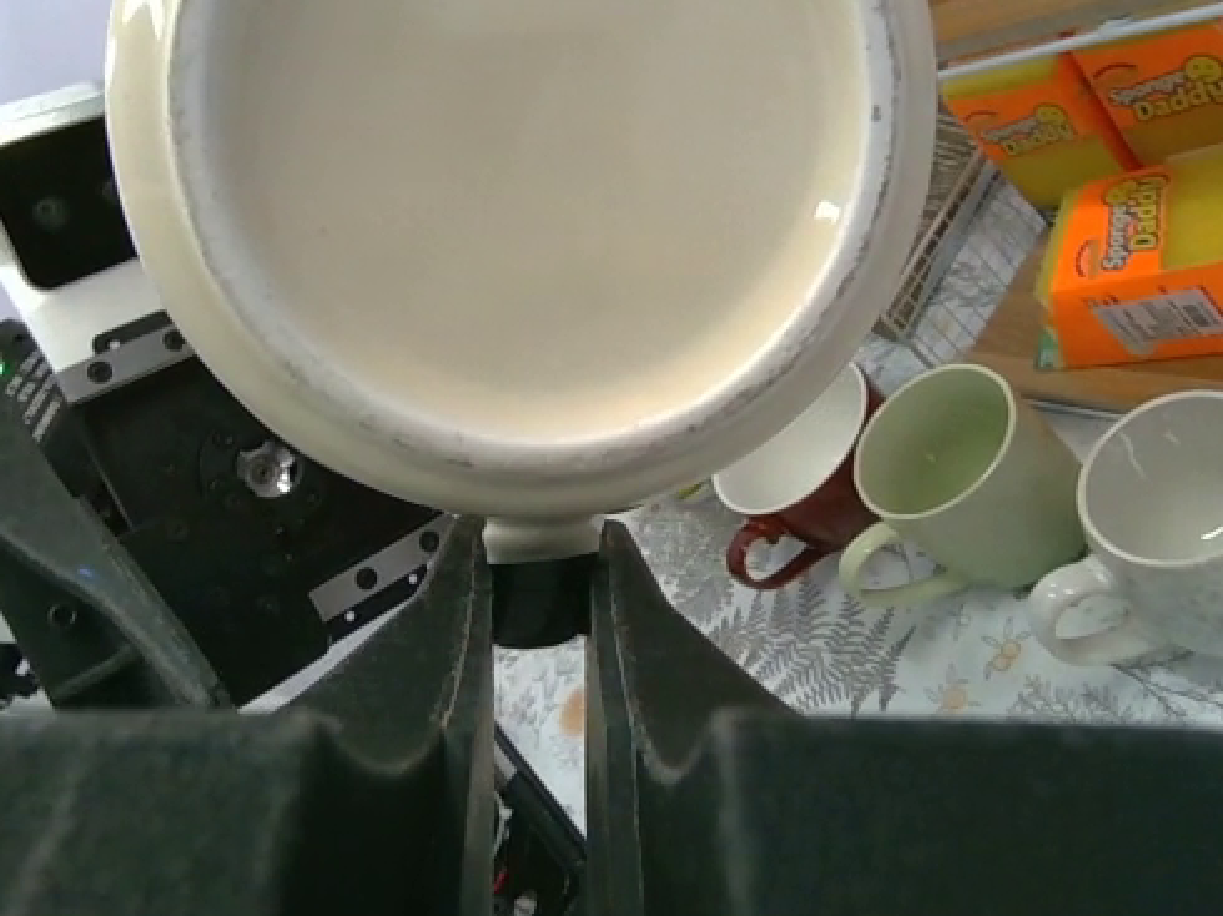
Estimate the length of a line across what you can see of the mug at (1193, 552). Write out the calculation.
Actual size: about 10.0 cm
Opposite edges: (1193, 393), (1193, 650)
Apparent size = 650 - 393 = 257 px
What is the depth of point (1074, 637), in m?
0.417
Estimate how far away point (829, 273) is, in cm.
9.4
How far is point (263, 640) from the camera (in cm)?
23.9
